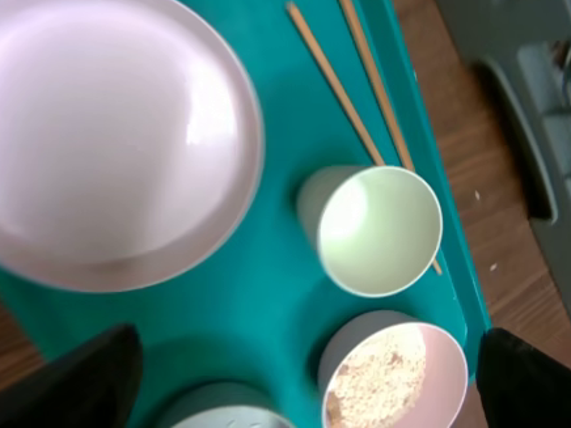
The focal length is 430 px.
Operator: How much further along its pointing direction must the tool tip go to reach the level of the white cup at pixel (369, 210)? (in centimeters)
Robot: 18.5
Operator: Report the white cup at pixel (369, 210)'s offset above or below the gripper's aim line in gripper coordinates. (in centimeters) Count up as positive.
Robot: -6.5
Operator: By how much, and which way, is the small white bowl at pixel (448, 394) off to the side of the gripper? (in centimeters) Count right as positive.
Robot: +10.9
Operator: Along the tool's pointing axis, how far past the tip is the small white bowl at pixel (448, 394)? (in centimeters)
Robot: 16.1
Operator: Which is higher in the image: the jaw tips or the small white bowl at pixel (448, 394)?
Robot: the jaw tips
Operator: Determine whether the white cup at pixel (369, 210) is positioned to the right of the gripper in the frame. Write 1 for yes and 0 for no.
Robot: 1
